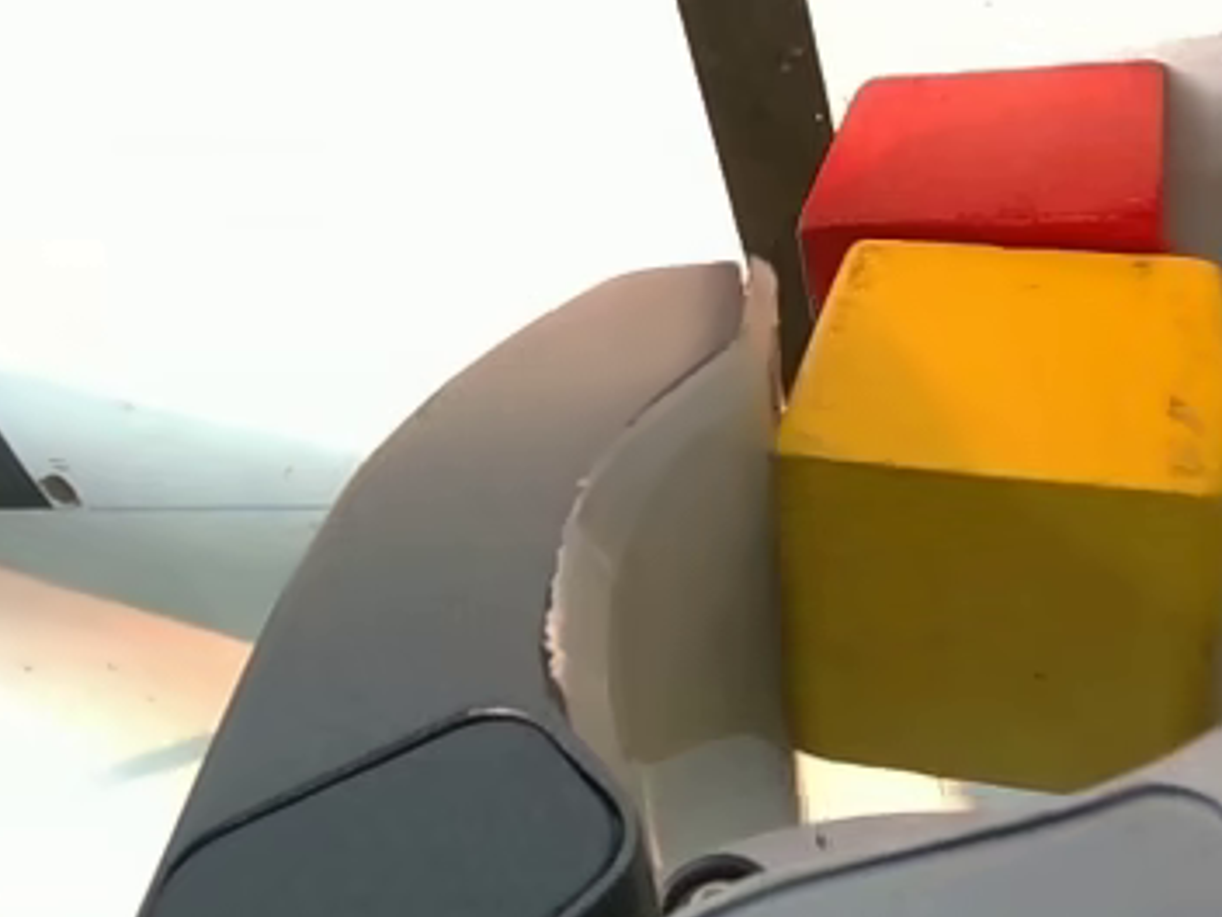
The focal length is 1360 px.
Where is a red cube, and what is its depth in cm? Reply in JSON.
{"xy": [1039, 161], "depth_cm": 15.6}
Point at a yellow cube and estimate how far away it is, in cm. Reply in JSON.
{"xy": [1008, 442], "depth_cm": 11.2}
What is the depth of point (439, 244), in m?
0.218
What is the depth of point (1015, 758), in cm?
12.2
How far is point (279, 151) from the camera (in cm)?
21.5
